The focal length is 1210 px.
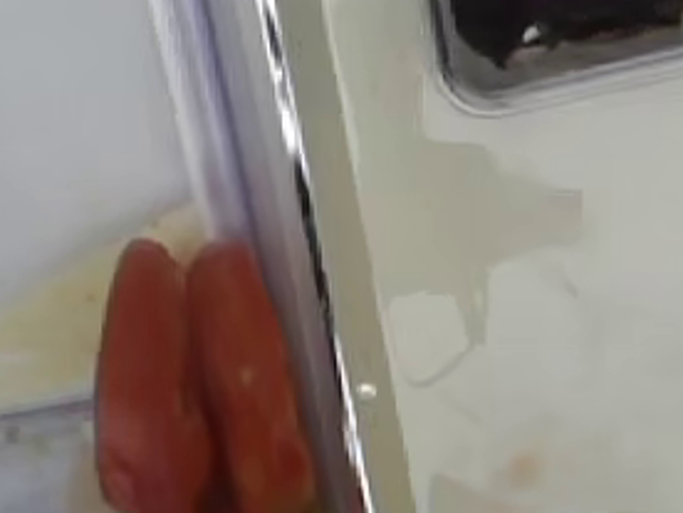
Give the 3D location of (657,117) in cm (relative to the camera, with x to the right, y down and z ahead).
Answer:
(6.2, -2.7, 24.2)

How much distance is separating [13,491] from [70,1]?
4.05 inches

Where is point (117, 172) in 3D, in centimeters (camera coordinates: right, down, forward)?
(-4.5, -1.7, 24.6)

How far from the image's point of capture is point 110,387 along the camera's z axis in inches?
7.84

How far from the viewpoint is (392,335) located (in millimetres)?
251

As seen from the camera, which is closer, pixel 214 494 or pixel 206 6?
pixel 214 494

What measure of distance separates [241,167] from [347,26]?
3.5 centimetres

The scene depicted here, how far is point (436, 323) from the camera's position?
250mm

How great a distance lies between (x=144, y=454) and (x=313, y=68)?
0.285 feet

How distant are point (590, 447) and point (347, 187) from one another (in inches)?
2.95

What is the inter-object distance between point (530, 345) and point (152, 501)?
9.1cm

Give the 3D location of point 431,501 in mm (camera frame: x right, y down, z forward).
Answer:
(19, 52, 257)

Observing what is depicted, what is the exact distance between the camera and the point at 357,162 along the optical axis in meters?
0.245

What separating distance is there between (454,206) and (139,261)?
0.067 meters

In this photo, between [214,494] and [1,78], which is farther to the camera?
[1,78]

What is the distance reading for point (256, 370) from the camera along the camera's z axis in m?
0.192

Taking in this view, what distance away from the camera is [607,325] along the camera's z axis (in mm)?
249

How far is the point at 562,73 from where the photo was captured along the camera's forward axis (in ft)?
0.724

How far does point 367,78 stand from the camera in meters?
0.242

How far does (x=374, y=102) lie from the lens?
0.243m
